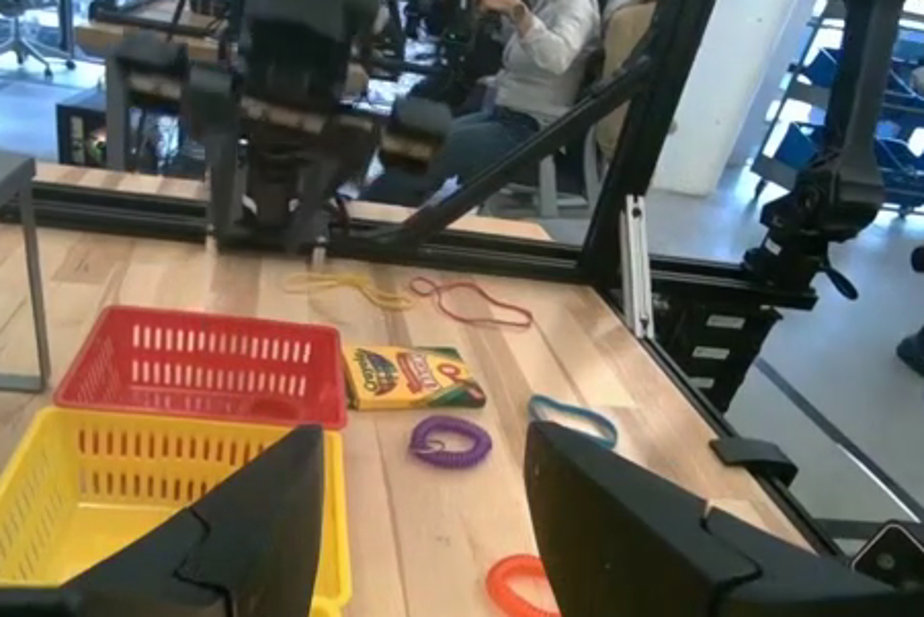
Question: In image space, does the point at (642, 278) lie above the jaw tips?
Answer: Yes.

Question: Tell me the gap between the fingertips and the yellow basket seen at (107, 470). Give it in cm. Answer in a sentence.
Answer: The distance separating the yellow basket seen at (107, 470) from the fingertips is 28.8 centimeters.

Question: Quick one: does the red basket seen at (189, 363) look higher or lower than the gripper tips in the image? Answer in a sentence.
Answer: The red basket seen at (189, 363) is higher in the image.

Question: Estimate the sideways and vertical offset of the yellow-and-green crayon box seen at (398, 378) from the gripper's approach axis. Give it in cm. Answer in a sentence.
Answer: The sideways and vertical offset from the gripper's axis to the yellow-and-green crayon box seen at (398, 378) is 0.7 centimeters to the right and 14.3 centimeters down.

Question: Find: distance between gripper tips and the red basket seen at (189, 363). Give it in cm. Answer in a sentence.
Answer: The separation between the fingertips and the red basket seen at (189, 363) measures 36.3 centimeters.

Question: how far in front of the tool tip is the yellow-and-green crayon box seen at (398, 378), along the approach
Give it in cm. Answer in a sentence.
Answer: Projected onto the approach axis, the distance from the fingertips to the yellow-and-green crayon box seen at (398, 378) comes to 35.9 centimeters.

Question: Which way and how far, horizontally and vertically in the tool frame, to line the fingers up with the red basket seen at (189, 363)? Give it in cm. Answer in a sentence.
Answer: The in-plane displacement from the gripper axis to the red basket seen at (189, 363) amounts to 13.5 centimeters to the left and 11.5 centimeters down.

